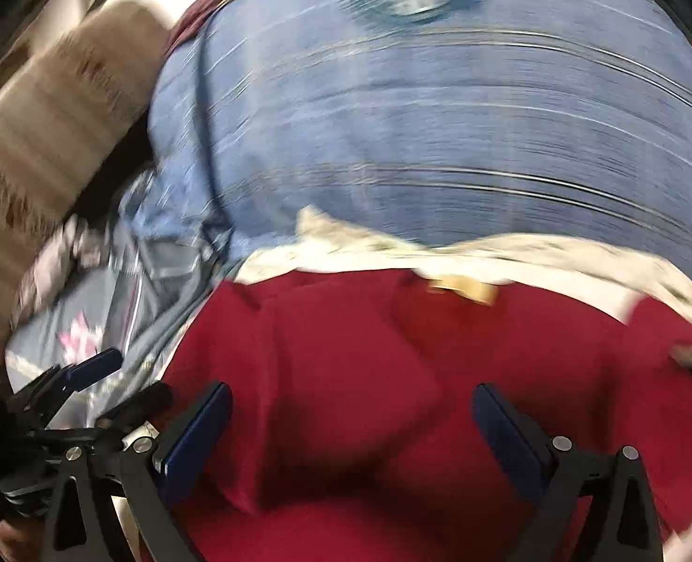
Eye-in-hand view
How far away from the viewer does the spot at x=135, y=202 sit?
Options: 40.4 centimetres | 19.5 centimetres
40.4 centimetres
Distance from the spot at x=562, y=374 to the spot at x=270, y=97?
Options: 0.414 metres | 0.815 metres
0.414 metres
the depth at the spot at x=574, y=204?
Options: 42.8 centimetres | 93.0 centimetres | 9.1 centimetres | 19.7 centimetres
19.7 centimetres
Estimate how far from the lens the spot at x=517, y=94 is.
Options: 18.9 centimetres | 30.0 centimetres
18.9 centimetres
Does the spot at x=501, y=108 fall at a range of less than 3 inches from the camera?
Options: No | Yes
No
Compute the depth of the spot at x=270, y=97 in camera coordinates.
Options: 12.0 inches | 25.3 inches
12.0 inches
